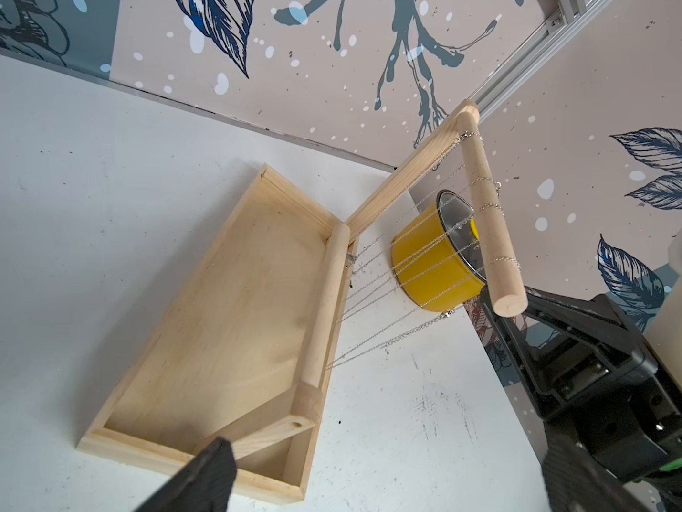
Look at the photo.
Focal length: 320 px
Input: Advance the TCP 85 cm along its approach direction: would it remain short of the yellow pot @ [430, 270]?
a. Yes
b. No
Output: b
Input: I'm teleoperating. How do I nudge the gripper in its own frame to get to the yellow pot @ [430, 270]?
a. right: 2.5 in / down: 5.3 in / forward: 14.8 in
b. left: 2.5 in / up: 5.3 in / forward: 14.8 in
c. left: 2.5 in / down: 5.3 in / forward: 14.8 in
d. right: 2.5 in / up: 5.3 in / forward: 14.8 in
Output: a
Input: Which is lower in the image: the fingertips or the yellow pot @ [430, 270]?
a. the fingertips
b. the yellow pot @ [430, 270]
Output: a
